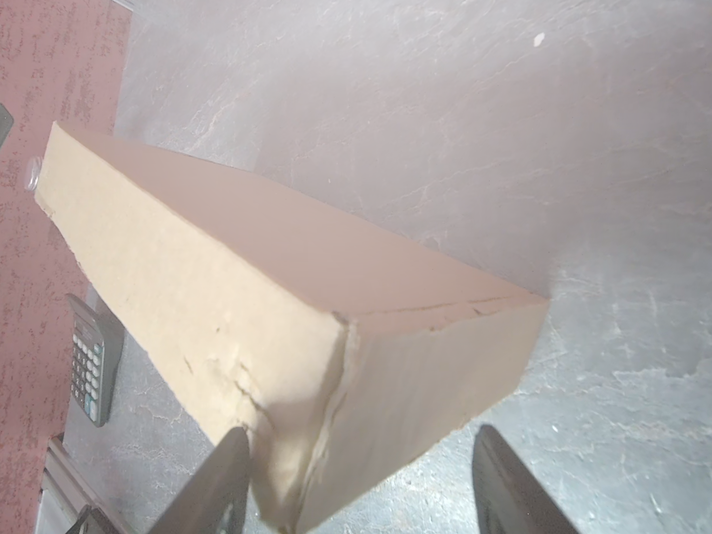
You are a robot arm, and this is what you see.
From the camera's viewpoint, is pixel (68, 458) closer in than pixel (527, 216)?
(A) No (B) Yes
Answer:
A
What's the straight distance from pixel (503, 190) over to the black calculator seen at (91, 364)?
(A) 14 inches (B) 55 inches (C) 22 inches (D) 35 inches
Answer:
C
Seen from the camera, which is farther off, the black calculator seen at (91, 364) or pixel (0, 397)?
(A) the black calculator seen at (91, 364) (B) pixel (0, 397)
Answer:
B
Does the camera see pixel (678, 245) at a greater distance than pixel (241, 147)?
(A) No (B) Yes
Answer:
A
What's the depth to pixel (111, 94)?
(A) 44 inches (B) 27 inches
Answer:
B
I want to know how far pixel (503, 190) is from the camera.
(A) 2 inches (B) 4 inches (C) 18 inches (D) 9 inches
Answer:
D
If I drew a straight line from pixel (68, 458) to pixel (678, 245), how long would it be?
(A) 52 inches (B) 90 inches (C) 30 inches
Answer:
C
